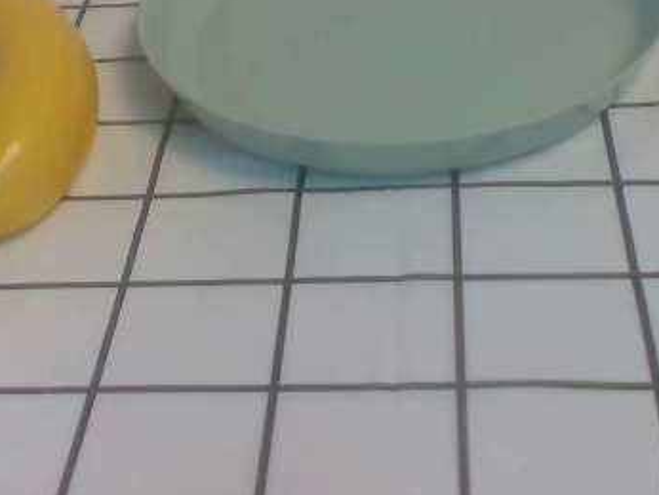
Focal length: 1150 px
Along the viewing direction, how far away is pixel (364, 109) in cm?
42.0 centimetres
Along the viewing direction, how far away is pixel (530, 257) in cm?
35.4 centimetres
Along the viewing direction, how far away is pixel (379, 311) in cm?
34.4 centimetres
